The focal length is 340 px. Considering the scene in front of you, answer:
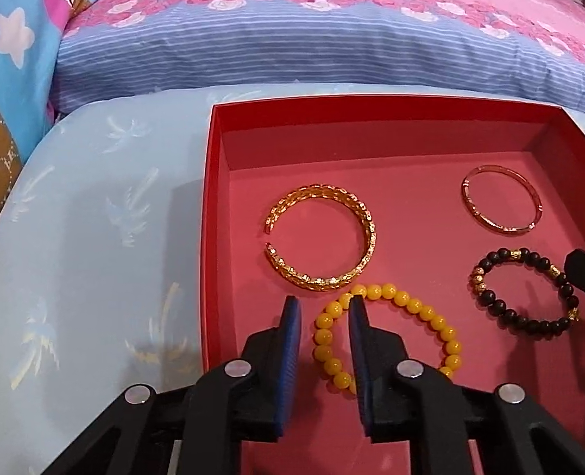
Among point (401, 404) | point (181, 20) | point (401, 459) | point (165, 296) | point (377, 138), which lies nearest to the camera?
point (401, 404)

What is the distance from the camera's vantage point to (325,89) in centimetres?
24.5

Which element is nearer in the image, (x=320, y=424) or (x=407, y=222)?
(x=320, y=424)

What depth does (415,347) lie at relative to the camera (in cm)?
14.2

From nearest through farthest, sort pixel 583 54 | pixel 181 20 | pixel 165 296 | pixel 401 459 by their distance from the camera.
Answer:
pixel 401 459 < pixel 165 296 < pixel 181 20 < pixel 583 54

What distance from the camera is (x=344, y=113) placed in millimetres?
170

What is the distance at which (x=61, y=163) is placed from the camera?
0.686ft

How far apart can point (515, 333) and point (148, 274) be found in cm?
19.4

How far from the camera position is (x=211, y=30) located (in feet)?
0.824

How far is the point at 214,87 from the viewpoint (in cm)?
25.0

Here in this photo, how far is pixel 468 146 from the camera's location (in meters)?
0.199

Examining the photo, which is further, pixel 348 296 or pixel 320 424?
pixel 348 296

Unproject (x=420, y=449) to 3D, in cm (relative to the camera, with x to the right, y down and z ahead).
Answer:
(2.4, 4.2, 5.2)

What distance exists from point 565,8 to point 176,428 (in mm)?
1050

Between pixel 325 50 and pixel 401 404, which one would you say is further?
pixel 325 50

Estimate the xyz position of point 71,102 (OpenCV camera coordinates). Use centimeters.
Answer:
(-24.7, -14.1, 28.6)

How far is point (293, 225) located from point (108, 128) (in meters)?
0.173

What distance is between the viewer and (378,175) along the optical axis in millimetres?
194

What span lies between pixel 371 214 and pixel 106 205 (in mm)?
161

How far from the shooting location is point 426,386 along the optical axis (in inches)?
2.71

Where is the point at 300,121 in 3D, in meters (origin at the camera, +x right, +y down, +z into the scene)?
(0.004, -0.062, 0.172)

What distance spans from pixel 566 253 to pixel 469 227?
0.077 m

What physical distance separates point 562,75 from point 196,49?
0.397 m
